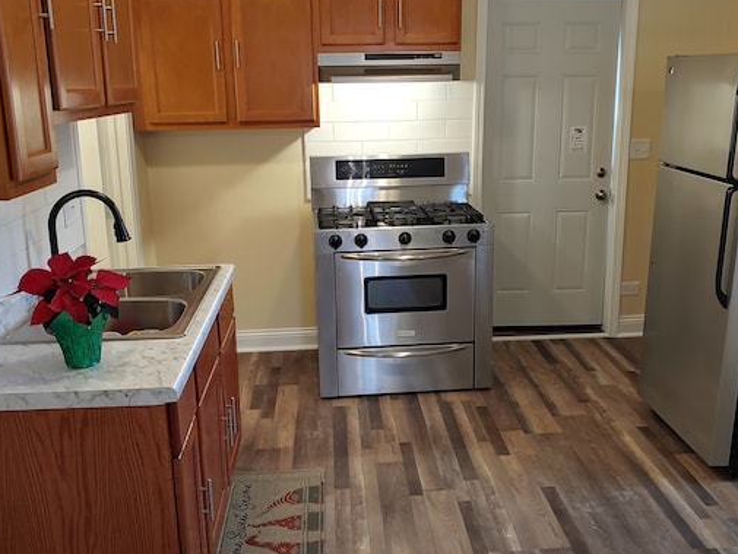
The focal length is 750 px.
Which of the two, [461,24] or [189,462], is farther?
[461,24]

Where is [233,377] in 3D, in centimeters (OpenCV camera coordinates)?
(-55, 41, 304)

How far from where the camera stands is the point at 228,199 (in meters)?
4.35

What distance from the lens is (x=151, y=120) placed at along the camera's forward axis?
12.7ft

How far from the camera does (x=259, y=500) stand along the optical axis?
2988 millimetres

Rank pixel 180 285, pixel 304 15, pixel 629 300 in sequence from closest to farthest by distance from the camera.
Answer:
pixel 180 285 → pixel 304 15 → pixel 629 300

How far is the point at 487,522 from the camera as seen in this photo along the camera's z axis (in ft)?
9.26

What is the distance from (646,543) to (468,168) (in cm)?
236

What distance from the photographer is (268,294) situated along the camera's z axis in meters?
4.53

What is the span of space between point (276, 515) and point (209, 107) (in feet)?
6.93

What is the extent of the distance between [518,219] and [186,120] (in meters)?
2.06

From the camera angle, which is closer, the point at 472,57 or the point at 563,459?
the point at 563,459

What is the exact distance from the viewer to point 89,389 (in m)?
1.85

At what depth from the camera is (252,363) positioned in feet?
14.5

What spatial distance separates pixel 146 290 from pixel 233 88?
1.44 m

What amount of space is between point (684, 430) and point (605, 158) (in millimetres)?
1877

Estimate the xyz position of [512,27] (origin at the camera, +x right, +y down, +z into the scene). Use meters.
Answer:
(0.83, -1.45, 4.29)

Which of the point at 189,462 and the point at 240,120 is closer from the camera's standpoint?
the point at 189,462

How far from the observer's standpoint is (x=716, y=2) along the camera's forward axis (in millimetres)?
4256

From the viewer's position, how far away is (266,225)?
14.5 feet

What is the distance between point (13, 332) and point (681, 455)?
8.90ft

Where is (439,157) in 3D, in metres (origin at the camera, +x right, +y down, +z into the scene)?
(0.41, -0.70, 4.33)

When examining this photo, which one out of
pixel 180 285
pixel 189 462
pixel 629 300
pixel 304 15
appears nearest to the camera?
pixel 189 462
